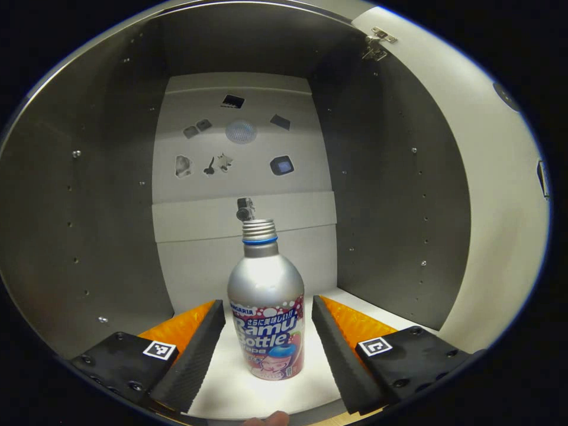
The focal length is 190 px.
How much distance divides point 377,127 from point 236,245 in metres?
0.332

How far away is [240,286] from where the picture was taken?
123 mm

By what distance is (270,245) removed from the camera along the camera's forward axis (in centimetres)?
13.5

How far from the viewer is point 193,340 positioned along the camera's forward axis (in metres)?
0.074

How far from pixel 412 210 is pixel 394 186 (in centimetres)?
5.0

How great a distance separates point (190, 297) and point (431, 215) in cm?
41.8

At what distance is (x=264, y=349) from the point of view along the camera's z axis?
118mm

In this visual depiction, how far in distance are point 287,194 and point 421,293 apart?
308 millimetres

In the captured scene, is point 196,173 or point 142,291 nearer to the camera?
point 142,291

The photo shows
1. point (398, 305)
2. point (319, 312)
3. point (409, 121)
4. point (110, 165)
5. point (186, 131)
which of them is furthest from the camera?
point (186, 131)

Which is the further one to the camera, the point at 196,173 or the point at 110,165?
the point at 196,173

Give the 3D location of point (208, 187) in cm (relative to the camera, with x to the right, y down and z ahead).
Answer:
(-13.8, -5.3, 33.0)

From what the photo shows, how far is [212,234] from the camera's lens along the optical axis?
1.052 ft

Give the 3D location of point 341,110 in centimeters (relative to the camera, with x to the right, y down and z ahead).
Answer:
(11.9, -23.4, 32.1)

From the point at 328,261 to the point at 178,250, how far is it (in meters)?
0.299

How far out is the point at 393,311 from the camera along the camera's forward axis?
0.232 m

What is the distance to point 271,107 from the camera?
1.229 ft

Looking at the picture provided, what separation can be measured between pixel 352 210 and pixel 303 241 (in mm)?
117

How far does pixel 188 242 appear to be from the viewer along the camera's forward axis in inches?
12.04

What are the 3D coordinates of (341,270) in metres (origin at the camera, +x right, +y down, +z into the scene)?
(0.125, 0.139, 0.381)

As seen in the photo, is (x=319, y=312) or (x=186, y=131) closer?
(x=319, y=312)

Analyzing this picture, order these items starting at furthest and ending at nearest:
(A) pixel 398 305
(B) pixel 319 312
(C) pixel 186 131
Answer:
(C) pixel 186 131 > (A) pixel 398 305 > (B) pixel 319 312

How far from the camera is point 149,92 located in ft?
0.700
